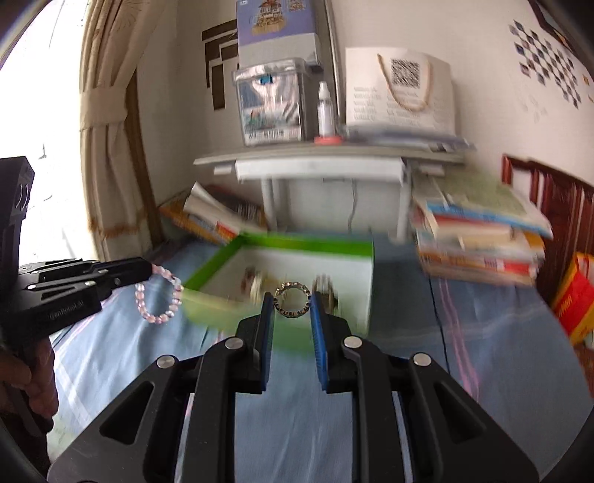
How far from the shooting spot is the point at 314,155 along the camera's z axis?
0.984 feet

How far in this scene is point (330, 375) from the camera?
64 mm

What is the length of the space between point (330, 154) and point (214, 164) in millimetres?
197

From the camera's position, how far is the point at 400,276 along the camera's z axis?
0.400 m

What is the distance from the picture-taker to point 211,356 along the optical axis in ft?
0.220

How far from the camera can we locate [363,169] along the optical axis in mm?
285

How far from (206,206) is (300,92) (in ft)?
1.117

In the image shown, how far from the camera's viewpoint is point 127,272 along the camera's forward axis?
145 mm

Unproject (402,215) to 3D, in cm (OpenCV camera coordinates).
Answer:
(26.3, -6.2, 50.8)

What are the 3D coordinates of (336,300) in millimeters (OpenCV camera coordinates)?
(66, 92, 342)

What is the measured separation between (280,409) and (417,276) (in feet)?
1.101

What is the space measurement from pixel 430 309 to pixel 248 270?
35.4 cm

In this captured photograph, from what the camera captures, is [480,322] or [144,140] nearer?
[480,322]

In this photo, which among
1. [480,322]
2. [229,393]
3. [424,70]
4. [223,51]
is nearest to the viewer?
[229,393]

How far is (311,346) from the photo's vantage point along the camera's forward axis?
0.859 feet

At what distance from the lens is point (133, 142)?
0.427 metres

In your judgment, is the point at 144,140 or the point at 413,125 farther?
the point at 144,140

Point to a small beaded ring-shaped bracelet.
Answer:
(292, 300)
